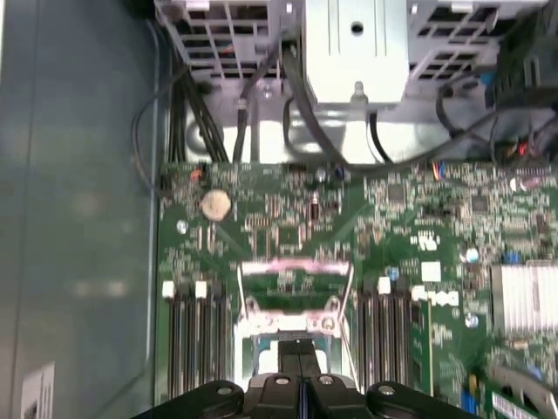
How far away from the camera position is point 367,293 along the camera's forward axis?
22.0 cm

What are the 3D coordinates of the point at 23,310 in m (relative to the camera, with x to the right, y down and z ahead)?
(-0.084, 0.032, 0.114)

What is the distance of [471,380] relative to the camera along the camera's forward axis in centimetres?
22.0

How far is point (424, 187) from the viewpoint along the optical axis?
23.8cm

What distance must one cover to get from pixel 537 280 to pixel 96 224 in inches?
10.47

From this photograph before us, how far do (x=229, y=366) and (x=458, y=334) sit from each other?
153mm

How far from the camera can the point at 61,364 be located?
0.132 meters

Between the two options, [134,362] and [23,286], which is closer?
[23,286]

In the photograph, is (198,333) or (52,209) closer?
(52,209)

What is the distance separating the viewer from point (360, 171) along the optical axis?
0.727 feet

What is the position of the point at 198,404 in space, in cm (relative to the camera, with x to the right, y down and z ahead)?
(-2.2, 5.3, 9.4)

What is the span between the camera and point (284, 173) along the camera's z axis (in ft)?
0.782

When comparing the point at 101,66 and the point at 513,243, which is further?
the point at 513,243

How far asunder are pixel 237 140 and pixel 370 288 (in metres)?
0.137

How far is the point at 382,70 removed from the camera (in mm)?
160

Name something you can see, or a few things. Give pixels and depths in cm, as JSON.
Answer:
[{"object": "cpu cover", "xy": [294, 265], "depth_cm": 23.2}]

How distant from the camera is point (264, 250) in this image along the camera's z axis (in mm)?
234

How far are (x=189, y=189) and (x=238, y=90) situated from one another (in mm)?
85
